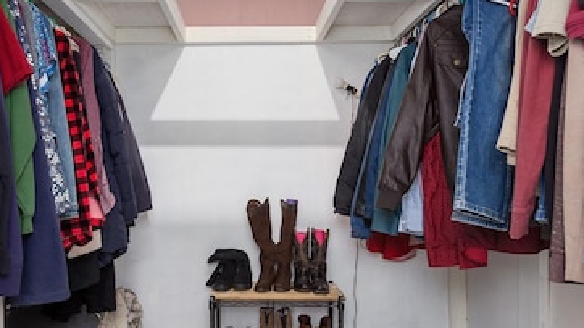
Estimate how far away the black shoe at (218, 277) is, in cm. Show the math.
Opposite edges: (221, 260), (221, 291)
Real size across the view ≈ 15.6 cm
Apparent size = 291 − 260 = 31 px
Focal length ≈ 510 px
Depth = focal length × real size / apparent size = 510 × 15.6 / 31 = 256.6 cm
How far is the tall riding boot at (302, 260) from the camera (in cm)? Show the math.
Opposite edges: (301, 230), (300, 291)
Real size across the view ≈ 30.1 cm
Apparent size = √((301 − 300)² + (291 − 230)²) = 61 px
Depth = focal length × real size / apparent size = 510 × 30.1 / 61 = 251.7 cm
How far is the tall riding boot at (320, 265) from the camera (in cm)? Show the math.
Opposite edges: (319, 228), (319, 293)
Real size across the view ≈ 31.5 cm
Apparent size = 293 − 228 = 65 px
Depth = focal length × real size / apparent size = 510 × 31.5 / 65 = 247.2 cm
